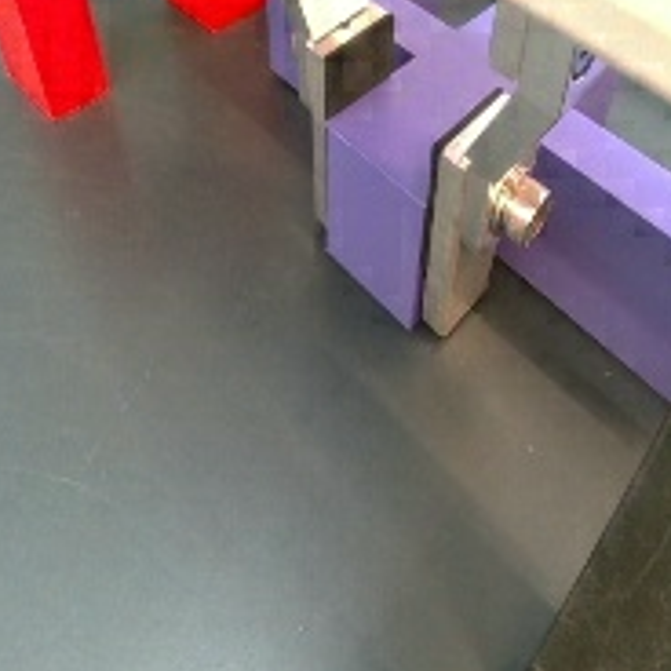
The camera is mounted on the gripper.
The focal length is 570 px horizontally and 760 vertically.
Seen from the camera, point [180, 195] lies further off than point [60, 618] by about 62 mm.
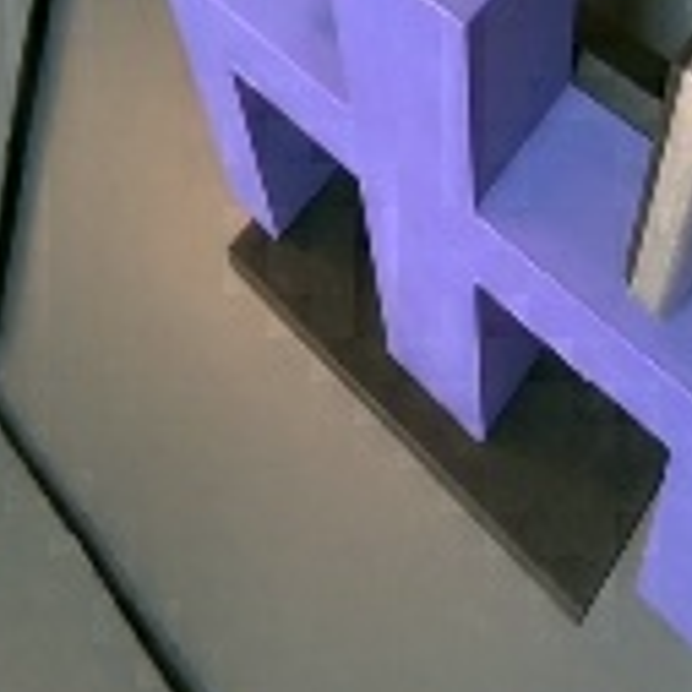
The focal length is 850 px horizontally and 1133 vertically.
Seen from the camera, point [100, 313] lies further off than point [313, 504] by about 61 mm.
